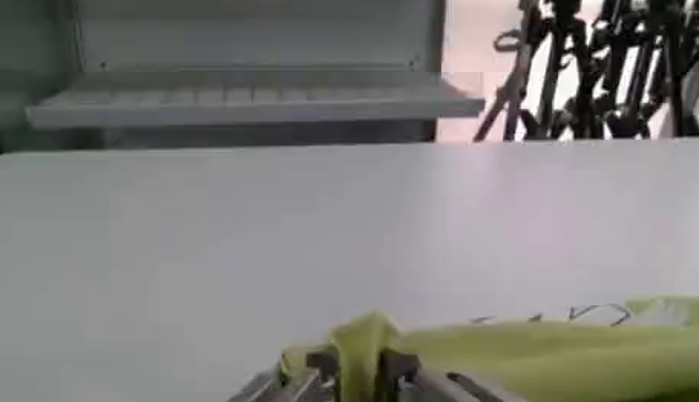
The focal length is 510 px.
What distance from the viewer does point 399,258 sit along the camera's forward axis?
13.69 inches

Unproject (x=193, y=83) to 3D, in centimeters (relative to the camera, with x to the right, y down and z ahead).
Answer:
(-34.8, -26.0, 114.0)

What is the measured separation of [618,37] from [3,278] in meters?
1.32

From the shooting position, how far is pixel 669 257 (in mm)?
364

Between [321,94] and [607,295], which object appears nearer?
[607,295]

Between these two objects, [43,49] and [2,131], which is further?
[43,49]

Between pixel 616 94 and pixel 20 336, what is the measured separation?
1398 mm

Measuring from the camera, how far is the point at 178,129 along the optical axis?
1.29 m

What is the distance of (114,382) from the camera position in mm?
228

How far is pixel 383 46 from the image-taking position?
137.3 cm

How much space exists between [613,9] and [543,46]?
231 millimetres

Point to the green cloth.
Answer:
(607, 379)

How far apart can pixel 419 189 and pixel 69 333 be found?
1.000 feet

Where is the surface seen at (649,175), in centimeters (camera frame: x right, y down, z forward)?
(30.0, -2.4, 51.8)

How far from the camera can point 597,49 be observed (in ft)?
3.70

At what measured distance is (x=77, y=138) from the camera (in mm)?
1220

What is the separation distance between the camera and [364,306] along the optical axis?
0.963 feet

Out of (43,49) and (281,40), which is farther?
(281,40)
